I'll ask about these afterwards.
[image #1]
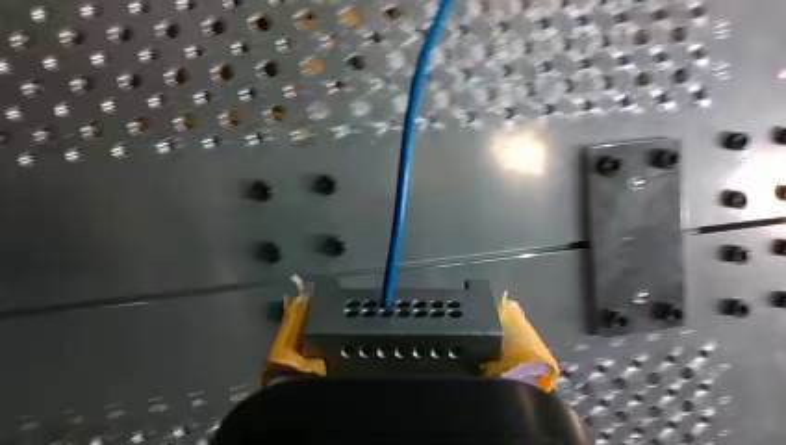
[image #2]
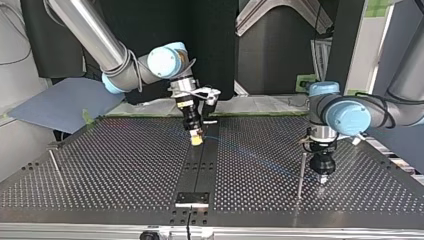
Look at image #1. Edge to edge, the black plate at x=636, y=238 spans 51 millimeters.
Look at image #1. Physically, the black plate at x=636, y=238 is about 100 millimeters in length.
